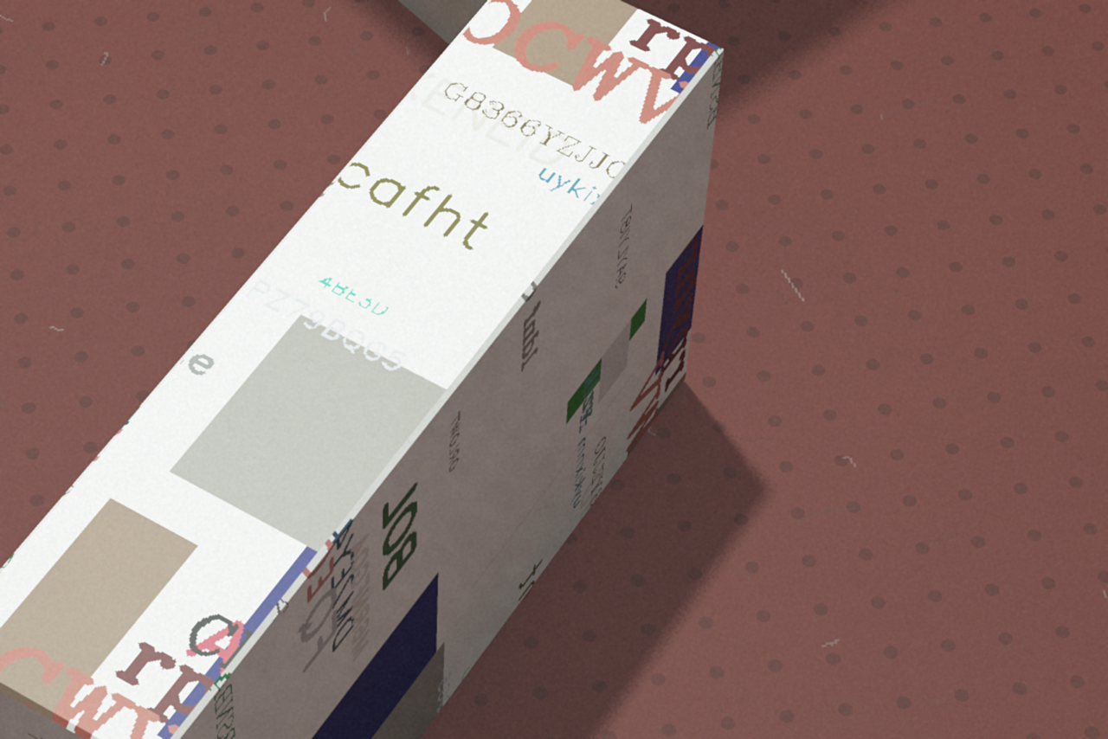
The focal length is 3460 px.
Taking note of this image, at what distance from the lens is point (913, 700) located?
59.5cm

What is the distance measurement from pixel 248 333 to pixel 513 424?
52mm

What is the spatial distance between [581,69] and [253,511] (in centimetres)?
10.0

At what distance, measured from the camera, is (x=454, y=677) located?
0.587 metres

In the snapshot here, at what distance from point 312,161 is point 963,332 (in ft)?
0.421

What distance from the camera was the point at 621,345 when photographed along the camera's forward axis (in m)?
0.587

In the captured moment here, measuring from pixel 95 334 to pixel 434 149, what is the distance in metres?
0.115

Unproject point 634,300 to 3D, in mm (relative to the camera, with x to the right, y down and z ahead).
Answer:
(14, -12, 582)

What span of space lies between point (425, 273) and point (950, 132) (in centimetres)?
17.5

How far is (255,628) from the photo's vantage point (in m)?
0.491

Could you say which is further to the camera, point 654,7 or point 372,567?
point 654,7

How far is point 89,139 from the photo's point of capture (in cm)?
66.3

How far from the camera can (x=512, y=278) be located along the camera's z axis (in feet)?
1.741

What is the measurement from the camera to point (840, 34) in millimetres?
688

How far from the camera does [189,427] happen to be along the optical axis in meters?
0.511

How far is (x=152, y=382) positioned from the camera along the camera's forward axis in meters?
0.629

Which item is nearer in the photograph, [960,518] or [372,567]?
[372,567]

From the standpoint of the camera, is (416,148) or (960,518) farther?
(960,518)

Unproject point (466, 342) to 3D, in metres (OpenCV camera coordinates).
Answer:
(-0.013, -0.004, 0.523)

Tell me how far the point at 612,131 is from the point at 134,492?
0.330 feet

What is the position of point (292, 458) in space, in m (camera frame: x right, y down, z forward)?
(-0.039, 0.013, 0.509)

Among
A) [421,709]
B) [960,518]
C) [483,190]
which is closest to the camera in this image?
[483,190]

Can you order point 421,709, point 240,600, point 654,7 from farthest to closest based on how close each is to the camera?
point 654,7 > point 421,709 > point 240,600
